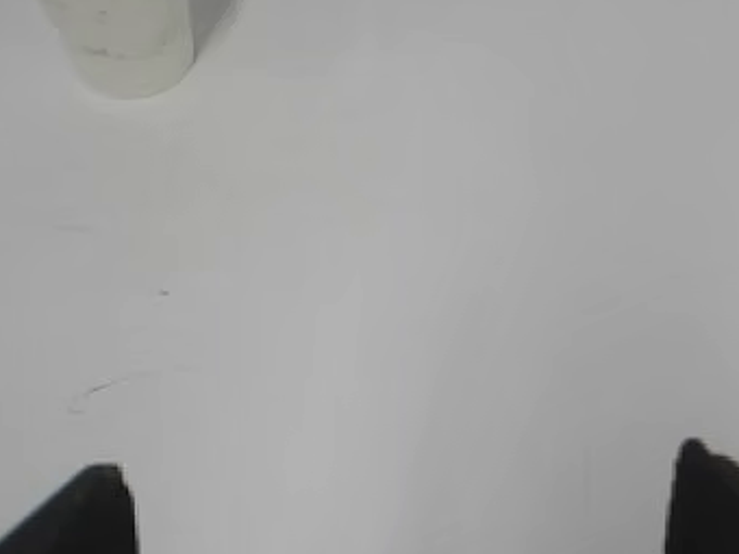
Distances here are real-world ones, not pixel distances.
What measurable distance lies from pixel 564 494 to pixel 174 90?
0.239m

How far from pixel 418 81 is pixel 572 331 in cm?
13.9

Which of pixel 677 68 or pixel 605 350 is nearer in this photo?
pixel 605 350

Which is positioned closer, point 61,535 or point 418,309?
point 61,535

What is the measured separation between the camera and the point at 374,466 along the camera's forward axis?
358mm

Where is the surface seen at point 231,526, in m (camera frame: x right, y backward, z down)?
(-0.045, -0.348, 0.081)

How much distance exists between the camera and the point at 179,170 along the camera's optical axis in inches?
17.13

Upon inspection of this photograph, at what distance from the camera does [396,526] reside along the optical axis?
0.346m

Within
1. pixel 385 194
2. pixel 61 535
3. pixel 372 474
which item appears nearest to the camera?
pixel 61 535

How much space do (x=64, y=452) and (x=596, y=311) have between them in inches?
7.66

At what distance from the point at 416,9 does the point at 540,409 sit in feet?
0.683

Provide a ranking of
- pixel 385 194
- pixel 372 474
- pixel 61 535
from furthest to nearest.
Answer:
pixel 385 194 > pixel 372 474 > pixel 61 535

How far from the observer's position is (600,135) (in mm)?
441

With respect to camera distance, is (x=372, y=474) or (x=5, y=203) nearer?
(x=372, y=474)

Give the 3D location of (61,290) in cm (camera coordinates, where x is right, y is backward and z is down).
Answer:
(-11.4, -40.3, 0.5)

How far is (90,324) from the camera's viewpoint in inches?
15.50

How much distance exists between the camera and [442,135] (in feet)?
1.454

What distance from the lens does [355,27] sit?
481mm

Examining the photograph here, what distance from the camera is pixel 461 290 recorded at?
1.307 feet

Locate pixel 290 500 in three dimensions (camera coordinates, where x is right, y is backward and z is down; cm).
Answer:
(-2.6, -35.2, 7.4)

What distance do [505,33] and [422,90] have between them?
0.051 meters

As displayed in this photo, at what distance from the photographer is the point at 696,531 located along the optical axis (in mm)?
107

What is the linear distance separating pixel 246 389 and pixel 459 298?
0.086 meters
